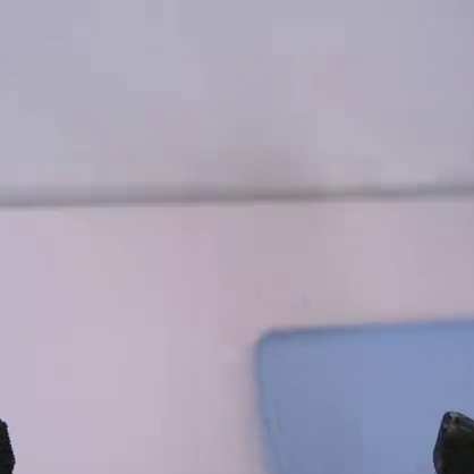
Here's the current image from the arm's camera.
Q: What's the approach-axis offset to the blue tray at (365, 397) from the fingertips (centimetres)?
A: 24.2 centimetres
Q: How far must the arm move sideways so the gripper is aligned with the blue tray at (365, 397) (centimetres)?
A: right: 13.0 centimetres
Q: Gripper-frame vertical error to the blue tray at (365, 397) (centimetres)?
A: down: 19.8 centimetres
